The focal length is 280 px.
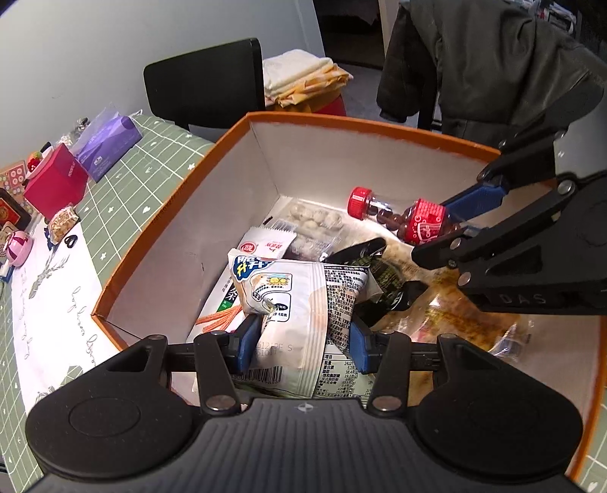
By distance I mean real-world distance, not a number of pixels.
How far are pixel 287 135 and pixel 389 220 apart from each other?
125 mm

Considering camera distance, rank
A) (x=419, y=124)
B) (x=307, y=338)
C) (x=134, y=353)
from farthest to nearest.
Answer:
(x=419, y=124), (x=307, y=338), (x=134, y=353)

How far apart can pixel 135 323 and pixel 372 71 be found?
2.456 meters

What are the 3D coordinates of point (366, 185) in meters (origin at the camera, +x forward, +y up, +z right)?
(0.245, 0.060, 0.056)

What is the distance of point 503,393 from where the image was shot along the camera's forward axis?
53mm

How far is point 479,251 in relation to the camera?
4.18 inches

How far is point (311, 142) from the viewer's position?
0.231 meters

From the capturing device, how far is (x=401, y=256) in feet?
0.722

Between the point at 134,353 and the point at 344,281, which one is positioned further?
the point at 344,281

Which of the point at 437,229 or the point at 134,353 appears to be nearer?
the point at 134,353

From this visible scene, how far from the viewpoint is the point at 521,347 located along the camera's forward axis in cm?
15.4

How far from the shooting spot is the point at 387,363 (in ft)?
0.253

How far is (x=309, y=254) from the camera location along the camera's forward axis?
243 mm

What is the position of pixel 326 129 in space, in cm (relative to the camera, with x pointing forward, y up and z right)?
(21.1, 9.8, 1.7)

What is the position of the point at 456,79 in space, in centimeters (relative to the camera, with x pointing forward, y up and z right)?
(36.3, 29.6, 25.8)

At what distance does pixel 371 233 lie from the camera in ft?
0.868

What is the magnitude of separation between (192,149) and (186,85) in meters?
0.239

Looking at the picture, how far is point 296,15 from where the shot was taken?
2.954 ft

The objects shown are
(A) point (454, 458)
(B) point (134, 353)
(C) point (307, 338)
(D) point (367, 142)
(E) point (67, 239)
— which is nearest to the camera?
(A) point (454, 458)

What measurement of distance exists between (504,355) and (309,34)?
4.459 feet

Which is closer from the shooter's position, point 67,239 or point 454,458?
point 454,458

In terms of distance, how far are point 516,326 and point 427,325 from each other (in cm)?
7.4

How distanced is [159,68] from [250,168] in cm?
55.1
